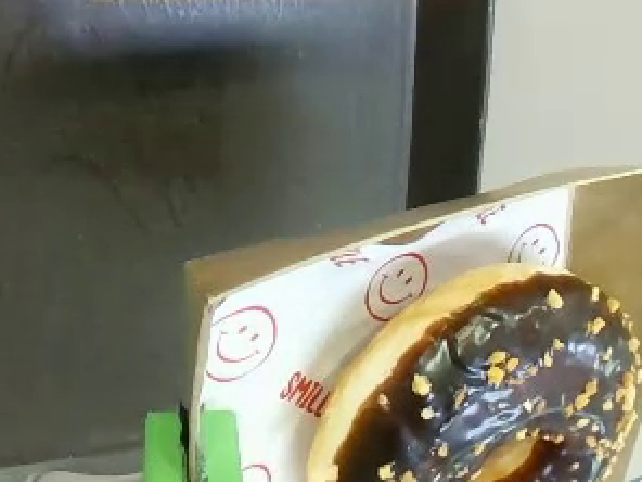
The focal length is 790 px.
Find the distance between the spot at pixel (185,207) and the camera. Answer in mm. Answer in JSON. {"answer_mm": 294}
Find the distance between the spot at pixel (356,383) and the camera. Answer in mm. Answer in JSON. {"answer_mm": 162}
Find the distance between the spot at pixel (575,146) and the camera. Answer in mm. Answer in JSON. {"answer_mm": 356}
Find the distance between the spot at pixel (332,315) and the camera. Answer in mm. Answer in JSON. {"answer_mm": 164}
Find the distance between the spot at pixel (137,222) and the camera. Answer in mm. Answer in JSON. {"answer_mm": 289}
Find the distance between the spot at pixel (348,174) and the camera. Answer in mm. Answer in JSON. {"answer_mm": 312}
